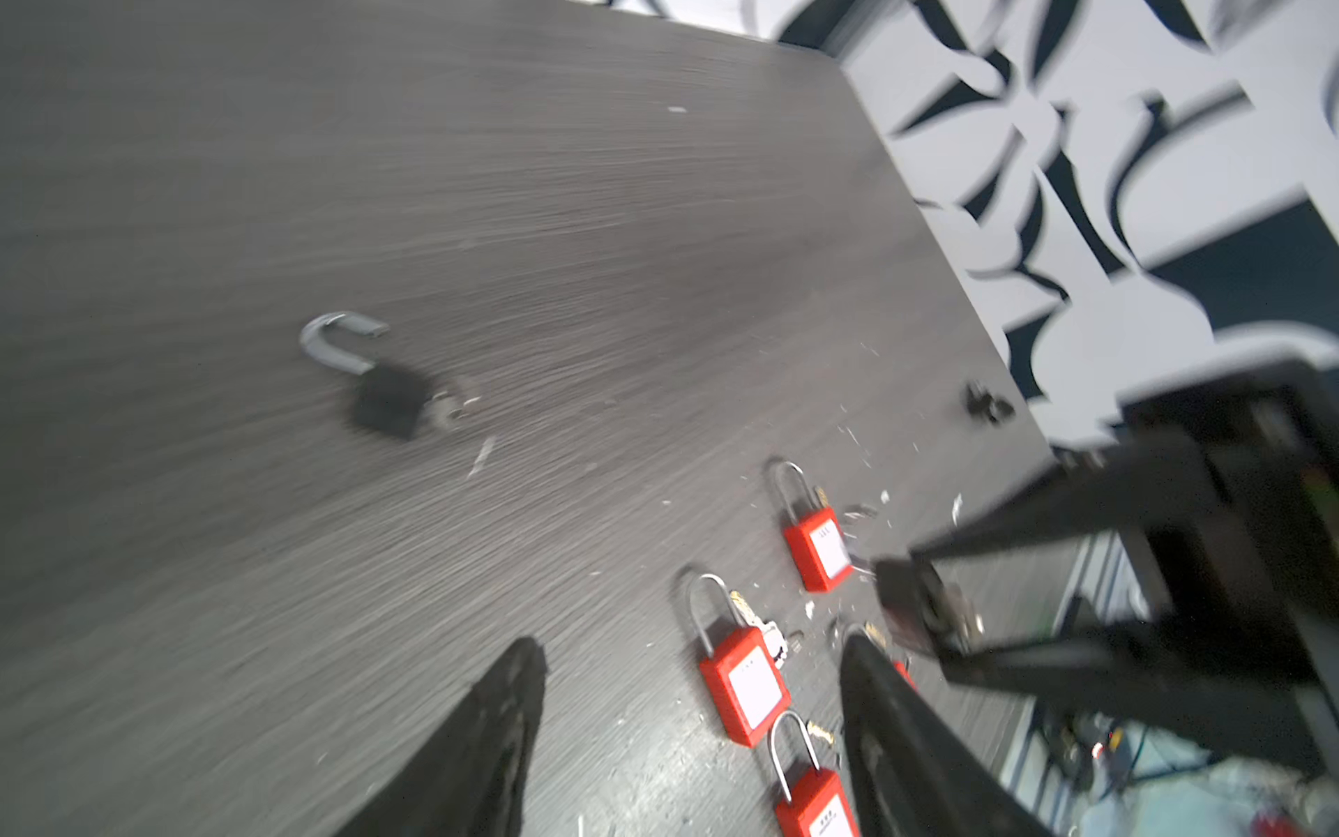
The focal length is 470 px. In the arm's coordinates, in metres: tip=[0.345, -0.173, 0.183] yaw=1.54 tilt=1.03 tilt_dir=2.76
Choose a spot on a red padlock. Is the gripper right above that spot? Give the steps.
Red padlock: at (741, 675)
Going straight down, the gripper lands at: (508, 661)
Offset right in the picture ~ 0.127 m
Offset up in the picture ~ -0.008 m
Picture right, in the arm's axes = (cos(yaw), sin(yaw)) = (cos(1.54), sin(1.54)) = (0.031, 1.000)
Picture up, in the arm's axes = (-sin(yaw), cos(yaw)) = (-1.000, 0.031)
Move = offset right * picture right + offset up * picture up = 0.127 * (0.031, 1.000) + (-0.008) * (-1.000, 0.031) = (0.012, 0.127) m
Target = tip + move = (0.345, -0.173) + (0.012, 0.127) = (0.357, -0.046) m
Distance to move = sqrt(0.012**2 + 0.127**2) = 0.128 m
Lined up (within 0.02 m)? 0.128 >= 0.02, so no
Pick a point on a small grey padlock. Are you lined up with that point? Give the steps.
Small grey padlock: at (397, 393)
Going straight down, the gripper lands at: (508, 661)
Offset right in the picture ~ -0.073 m
Offset up in the picture ~ 0.111 m
Picture right, in the arm's axes = (cos(yaw), sin(yaw)) = (cos(1.54), sin(1.54)) = (0.031, 1.000)
Picture up, in the arm's axes = (-sin(yaw), cos(yaw)) = (-1.000, 0.031)
Move = offset right * picture right + offset up * picture up = -0.073 * (0.031, 1.000) + 0.111 * (-1.000, 0.031) = (-0.113, -0.070) m
Target = tip + move = (0.345, -0.173) + (-0.113, -0.070) = (0.232, -0.243) m
Distance to move = sqrt((-0.113)**2 + (-0.070)**2) = 0.133 m
Lined up (within 0.02 m)? 0.133 >= 0.02, so no
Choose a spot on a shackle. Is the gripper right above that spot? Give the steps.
Shackle: at (792, 713)
Going straight down, the gripper lands at: (508, 661)
Offset right in the picture ~ 0.179 m
Offset up in the picture ~ -0.030 m
Picture right, in the arm's axes = (cos(yaw), sin(yaw)) = (cos(1.54), sin(1.54)) = (0.031, 1.000)
Picture up, in the arm's axes = (-sin(yaw), cos(yaw)) = (-1.000, 0.031)
Move = offset right * picture right + offset up * picture up = 0.179 * (0.031, 1.000) + (-0.030) * (-1.000, 0.031) = (0.036, 0.178) m
Target = tip + move = (0.345, -0.173) + (0.036, 0.178) = (0.381, 0.005) m
Distance to move = sqrt(0.036**2 + 0.178**2) = 0.182 m
Lined up (within 0.02 m)? 0.182 >= 0.02, so no
